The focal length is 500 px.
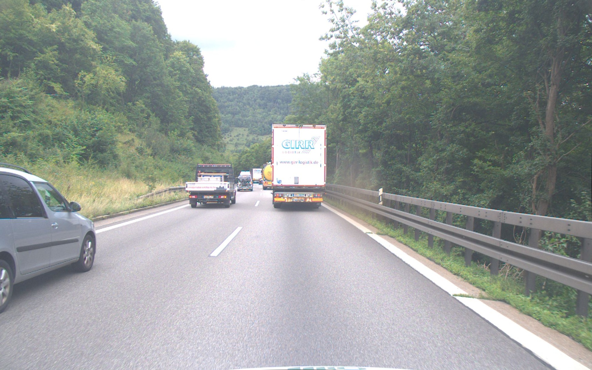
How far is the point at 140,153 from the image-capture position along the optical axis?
61.0 meters

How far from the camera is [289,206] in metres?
26.1

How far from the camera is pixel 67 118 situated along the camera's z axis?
52.6 m

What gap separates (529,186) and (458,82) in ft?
23.5

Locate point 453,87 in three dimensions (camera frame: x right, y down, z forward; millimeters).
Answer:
(5879, -3476, 19135)

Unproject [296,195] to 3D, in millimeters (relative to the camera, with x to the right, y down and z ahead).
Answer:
(-209, 586, 22996)

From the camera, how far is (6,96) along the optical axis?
1828 inches

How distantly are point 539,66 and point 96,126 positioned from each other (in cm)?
4556

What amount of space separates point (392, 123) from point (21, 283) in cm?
3175

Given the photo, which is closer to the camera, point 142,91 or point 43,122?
point 43,122

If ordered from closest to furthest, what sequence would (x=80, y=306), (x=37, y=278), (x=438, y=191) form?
(x=80, y=306) < (x=37, y=278) < (x=438, y=191)

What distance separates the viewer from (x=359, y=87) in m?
37.0

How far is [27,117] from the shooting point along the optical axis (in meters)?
47.8

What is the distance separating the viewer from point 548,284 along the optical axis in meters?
7.45

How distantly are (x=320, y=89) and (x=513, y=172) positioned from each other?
52124 mm

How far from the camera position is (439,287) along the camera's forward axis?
7310 millimetres

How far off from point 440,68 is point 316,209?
8569 mm

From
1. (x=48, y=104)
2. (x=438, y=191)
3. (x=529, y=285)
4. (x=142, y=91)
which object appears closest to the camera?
(x=529, y=285)

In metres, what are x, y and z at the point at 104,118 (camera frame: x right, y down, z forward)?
(-20.87, -6.40, 52.81)

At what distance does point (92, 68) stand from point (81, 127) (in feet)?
60.1

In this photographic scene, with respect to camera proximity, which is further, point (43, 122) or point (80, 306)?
point (43, 122)

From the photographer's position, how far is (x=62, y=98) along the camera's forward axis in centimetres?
6323

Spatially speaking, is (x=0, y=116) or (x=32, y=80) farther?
(x=32, y=80)
